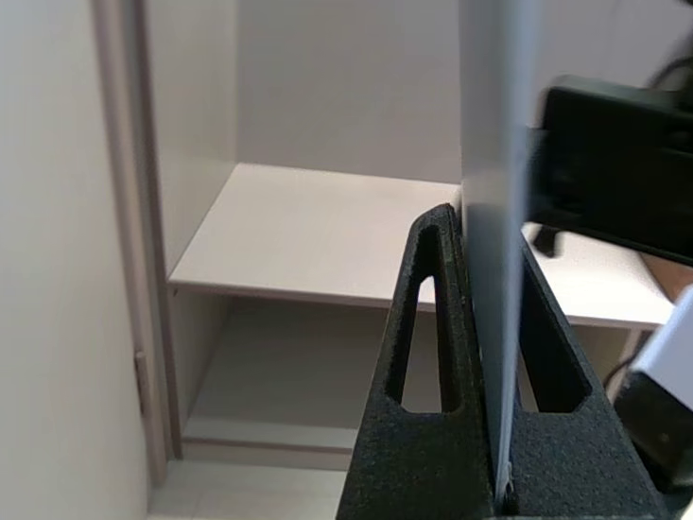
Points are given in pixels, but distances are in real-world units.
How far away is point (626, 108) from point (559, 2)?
1.101 metres

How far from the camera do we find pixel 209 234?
1.076m

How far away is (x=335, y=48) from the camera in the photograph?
121.4 cm

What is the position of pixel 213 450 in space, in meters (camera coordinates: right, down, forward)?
(-0.238, 0.341, 1.130)

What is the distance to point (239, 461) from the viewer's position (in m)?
1.142

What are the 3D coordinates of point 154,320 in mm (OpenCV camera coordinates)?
(-287, 89, 951)

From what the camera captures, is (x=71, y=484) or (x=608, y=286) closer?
(x=71, y=484)

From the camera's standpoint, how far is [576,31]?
1174 millimetres

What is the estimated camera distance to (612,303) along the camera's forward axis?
99.8cm

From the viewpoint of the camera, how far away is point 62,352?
0.668 metres

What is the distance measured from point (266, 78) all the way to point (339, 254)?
42.5 cm

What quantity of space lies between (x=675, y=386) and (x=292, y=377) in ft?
2.920

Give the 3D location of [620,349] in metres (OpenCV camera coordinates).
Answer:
(0.469, 0.153, 1.016)

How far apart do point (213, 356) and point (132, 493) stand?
36.5 cm

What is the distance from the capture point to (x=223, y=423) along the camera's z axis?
115.0cm

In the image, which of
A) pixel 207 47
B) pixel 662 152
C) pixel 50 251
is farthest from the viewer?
pixel 207 47

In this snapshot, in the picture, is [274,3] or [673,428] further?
[274,3]

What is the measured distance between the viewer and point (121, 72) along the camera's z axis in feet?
2.448

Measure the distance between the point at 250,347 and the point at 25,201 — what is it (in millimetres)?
796

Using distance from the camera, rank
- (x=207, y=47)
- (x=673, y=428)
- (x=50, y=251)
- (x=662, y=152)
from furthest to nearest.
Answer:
(x=207, y=47) > (x=50, y=251) > (x=673, y=428) > (x=662, y=152)

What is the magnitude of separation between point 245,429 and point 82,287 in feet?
1.695

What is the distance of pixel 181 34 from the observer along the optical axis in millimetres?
894
